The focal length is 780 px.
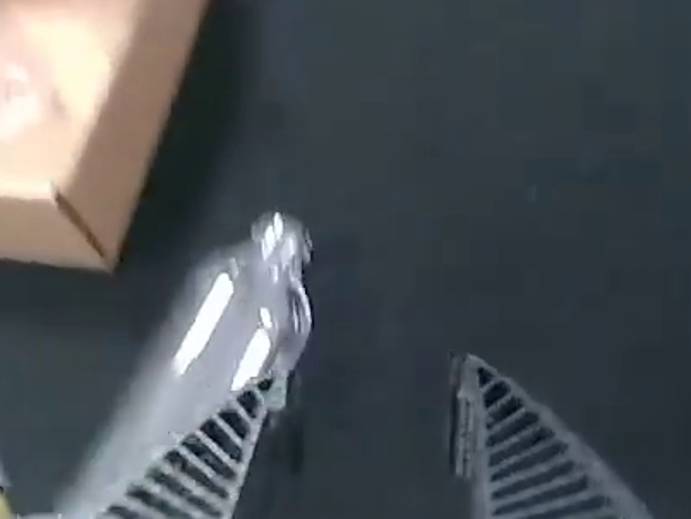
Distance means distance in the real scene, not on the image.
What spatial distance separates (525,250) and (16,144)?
7.44 inches

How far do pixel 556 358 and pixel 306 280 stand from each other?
84 mm

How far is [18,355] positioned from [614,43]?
0.235m

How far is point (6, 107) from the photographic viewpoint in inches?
11.17

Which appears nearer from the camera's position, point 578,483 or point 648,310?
point 578,483

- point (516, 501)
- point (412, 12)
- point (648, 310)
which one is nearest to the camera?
point (516, 501)

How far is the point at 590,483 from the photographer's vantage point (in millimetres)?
97

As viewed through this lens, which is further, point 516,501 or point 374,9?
point 374,9

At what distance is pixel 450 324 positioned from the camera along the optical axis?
0.249m

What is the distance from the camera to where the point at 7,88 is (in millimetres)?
280

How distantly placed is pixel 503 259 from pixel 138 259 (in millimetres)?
124

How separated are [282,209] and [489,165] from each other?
0.241 feet

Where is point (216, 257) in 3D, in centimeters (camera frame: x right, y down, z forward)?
(-4.3, -0.1, 26.1)

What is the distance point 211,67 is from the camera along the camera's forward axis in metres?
0.296

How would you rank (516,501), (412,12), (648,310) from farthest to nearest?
1. (412,12)
2. (648,310)
3. (516,501)

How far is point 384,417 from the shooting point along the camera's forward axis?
23.9 centimetres

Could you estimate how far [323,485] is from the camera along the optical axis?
23.4 centimetres

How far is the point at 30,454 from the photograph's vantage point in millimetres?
246

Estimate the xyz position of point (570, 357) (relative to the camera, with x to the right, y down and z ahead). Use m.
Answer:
(0.070, 0.030, 0.241)

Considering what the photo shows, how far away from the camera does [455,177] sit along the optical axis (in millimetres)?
268

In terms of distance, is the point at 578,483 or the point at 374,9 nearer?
the point at 578,483

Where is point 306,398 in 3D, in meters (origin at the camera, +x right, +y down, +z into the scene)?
(-0.012, 0.044, 0.244)

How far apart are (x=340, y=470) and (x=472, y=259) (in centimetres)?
8.0
